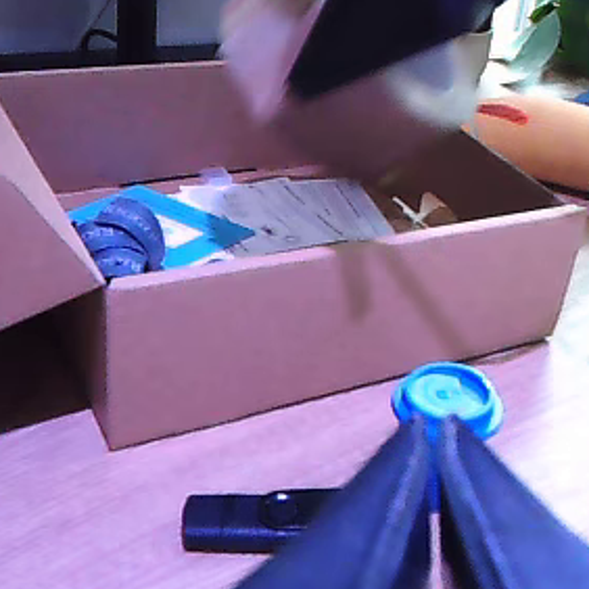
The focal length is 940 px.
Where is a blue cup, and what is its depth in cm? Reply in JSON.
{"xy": [448, 395], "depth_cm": 31.1}
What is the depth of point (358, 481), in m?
0.109
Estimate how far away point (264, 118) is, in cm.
36.5
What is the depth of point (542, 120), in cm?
56.7
